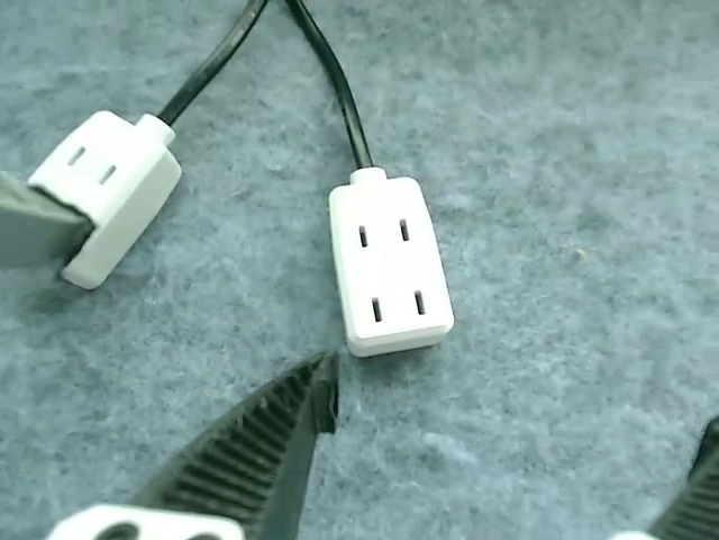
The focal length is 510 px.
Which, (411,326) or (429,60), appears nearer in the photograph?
(411,326)

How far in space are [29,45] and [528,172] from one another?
0.190 m

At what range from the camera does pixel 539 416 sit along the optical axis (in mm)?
148

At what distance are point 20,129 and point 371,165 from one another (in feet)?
0.405

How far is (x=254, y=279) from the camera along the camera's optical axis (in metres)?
0.161

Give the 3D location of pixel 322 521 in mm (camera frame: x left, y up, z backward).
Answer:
(13, -68, -138)

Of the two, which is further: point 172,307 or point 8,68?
point 8,68

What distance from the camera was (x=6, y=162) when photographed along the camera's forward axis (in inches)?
6.79

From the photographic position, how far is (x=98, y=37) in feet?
0.627

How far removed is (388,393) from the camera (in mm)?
150

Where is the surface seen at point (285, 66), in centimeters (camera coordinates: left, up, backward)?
(3.2, 7.5, -18.8)

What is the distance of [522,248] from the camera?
0.544 feet

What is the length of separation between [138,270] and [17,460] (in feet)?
0.204

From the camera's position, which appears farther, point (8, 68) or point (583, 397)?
point (8, 68)

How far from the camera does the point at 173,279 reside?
0.160 m

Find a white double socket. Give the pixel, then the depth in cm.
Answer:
[390,264], 14.2 cm

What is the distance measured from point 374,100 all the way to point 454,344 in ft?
0.302

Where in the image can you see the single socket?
(108, 191)

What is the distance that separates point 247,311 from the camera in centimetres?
15.7
